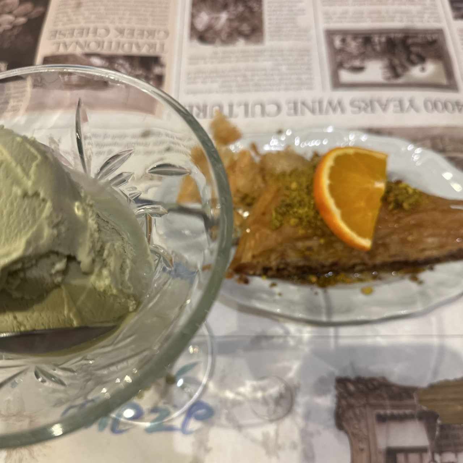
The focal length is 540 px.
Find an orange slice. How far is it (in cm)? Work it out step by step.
Location: (350, 192)
Edges: (349, 146), (352, 246)
Size in the image = √((352 - 349)² + (246 - 146)²) = 100 px
True size ≈ 6.0 cm
Distance = focal length · true size / size in the image = 540 · 6.0 / 100 = 32.4 cm
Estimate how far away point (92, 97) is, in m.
0.276
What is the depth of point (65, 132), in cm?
28.3
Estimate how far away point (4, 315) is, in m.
0.230
